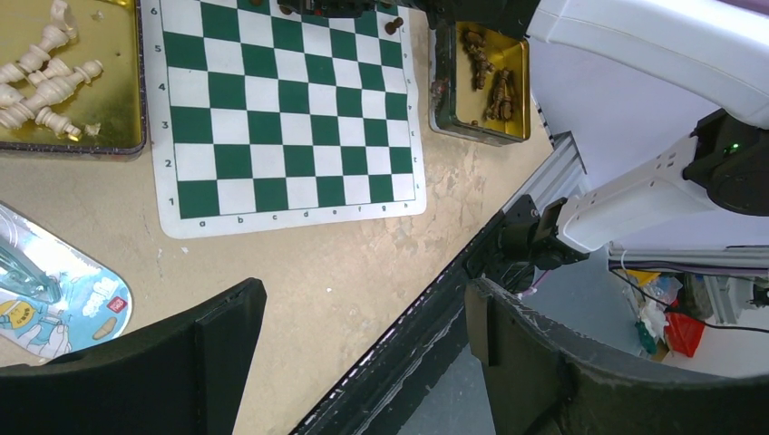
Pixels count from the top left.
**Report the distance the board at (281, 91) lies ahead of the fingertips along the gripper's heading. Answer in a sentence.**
Looking down the gripper's axis, the fingertips are behind the board by 32.6cm.

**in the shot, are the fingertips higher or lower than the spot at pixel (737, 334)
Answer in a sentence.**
In the shot, the fingertips appear higher than the spot at pixel (737, 334).

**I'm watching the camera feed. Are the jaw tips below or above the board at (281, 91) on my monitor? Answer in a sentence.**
The jaw tips appear below the board at (281, 91) in the picture.

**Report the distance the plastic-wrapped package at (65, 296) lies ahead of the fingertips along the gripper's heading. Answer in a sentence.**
Looking down the gripper's axis, the fingertips are behind the plastic-wrapped package at (65, 296) by 9.1cm.

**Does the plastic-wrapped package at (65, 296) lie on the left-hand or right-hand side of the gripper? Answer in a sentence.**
Relative to the gripper, the plastic-wrapped package at (65, 296) is on the left.

